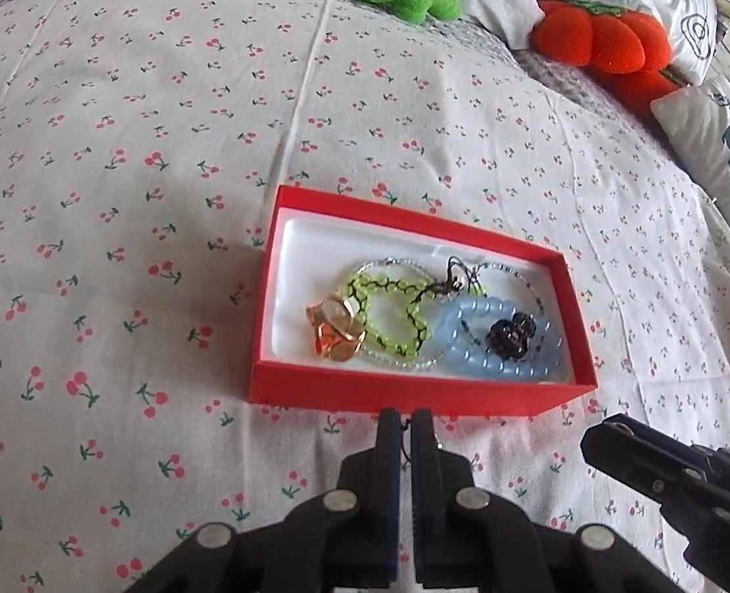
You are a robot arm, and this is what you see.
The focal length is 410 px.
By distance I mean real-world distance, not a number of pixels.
Going straight from the spot at [612, 67] to the spot at [481, 185] covers 0.575 m.
When the spot at [608, 509] and the spot at [431, 84] are compared by distance to the camera, the closer is the spot at [608, 509].
Of the spot at [154, 439] and the spot at [481, 185], the shallower in depth is the spot at [154, 439].
For the spot at [612, 67] versus the spot at [149, 437], the deeper object is the spot at [612, 67].
The range from the camera to the spot at [284, 83] is 0.303 m.
